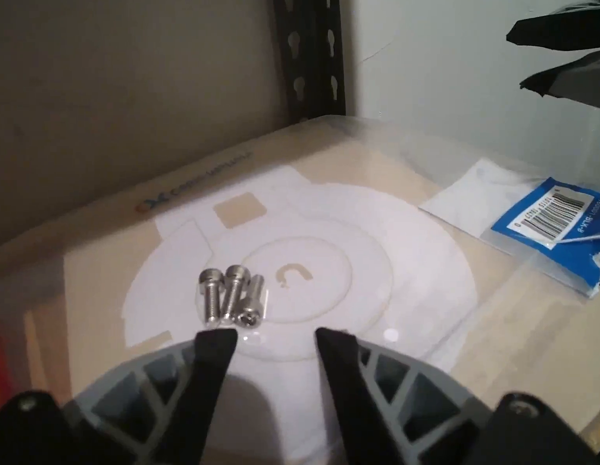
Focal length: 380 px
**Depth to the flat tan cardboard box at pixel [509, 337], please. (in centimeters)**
about 11.7 centimeters

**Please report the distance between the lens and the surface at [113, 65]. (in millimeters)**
about 256 millimeters

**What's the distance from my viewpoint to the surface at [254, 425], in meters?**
about 0.105 meters

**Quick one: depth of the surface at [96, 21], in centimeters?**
about 23.5 centimeters

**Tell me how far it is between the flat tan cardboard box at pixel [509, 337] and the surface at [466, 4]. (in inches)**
about 16.1 inches

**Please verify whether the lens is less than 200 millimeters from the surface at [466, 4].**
no

